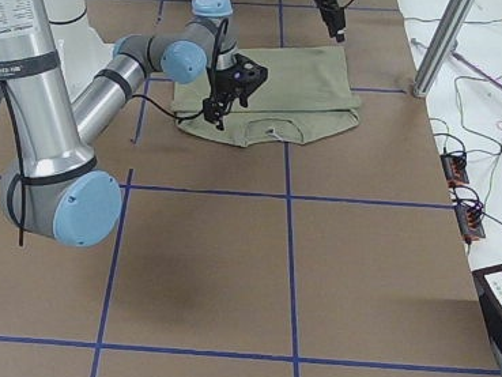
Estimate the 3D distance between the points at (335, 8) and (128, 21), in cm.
66.1
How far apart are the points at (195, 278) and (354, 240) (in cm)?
38.3
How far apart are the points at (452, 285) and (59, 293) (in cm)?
85.4
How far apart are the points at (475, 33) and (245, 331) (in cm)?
144.4
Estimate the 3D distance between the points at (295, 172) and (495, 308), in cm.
53.9
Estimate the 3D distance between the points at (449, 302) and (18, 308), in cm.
91.7
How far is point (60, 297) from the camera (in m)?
1.078
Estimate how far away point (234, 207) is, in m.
1.213
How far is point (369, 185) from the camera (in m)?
1.256
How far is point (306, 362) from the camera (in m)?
1.001
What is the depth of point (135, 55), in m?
0.987
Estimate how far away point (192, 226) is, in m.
1.183
